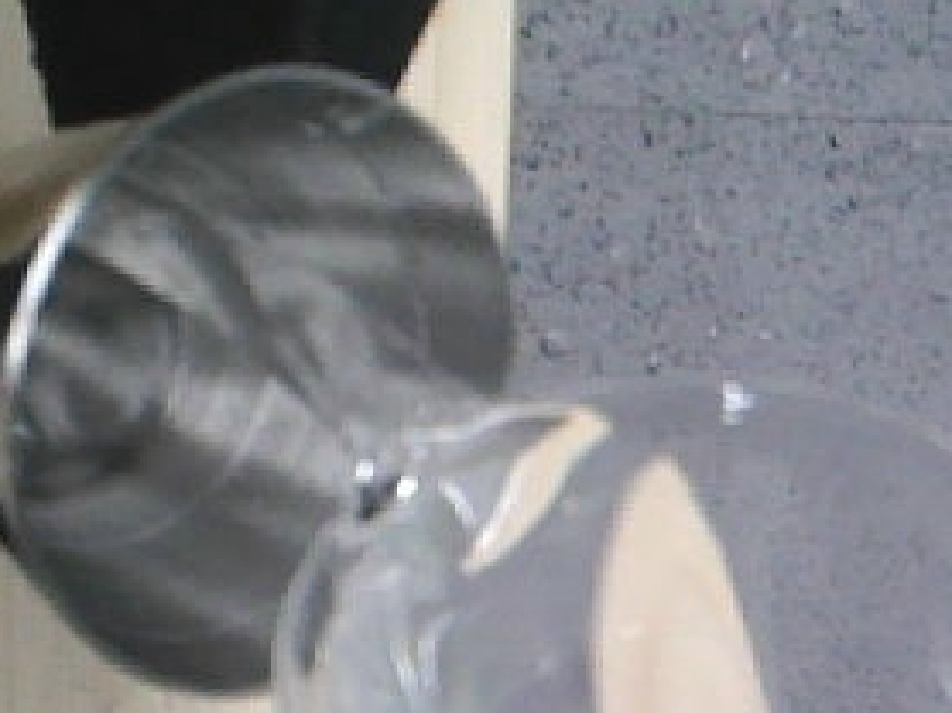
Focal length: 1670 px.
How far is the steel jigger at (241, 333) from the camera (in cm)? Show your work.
Physical size ~ 4.3 cm
Edge pixels: (24, 566), (431, 130)
Size in pixels = sqrt((431 - 24)**2 + (566 - 130)**2) = 596 px
Depth = focal length * physical size / size in pixels = 1670 * 4.3 / 596 = 12.0 cm
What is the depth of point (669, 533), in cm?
12.3
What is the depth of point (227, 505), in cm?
13.1
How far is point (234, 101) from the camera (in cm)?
11.4
